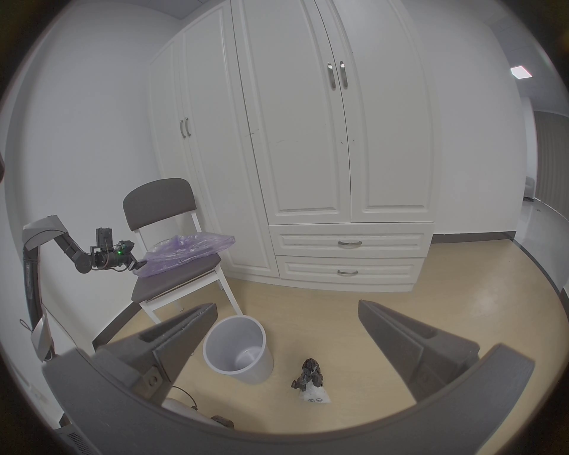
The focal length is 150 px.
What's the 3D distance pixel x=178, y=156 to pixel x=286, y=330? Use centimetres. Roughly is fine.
115 centimetres.
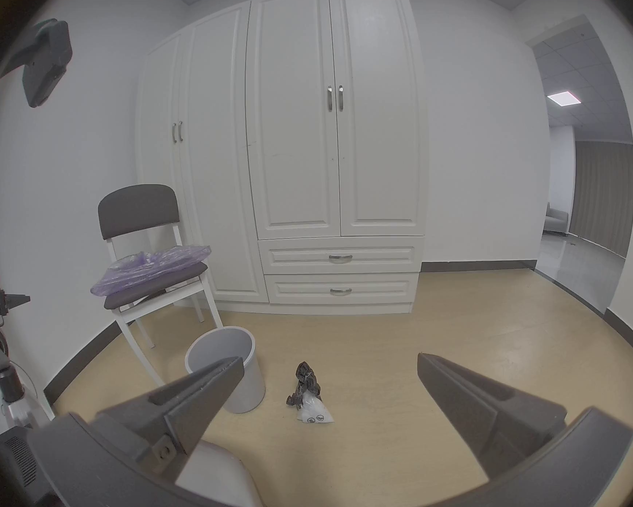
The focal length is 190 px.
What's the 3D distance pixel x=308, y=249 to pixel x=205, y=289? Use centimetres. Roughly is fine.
48 centimetres.
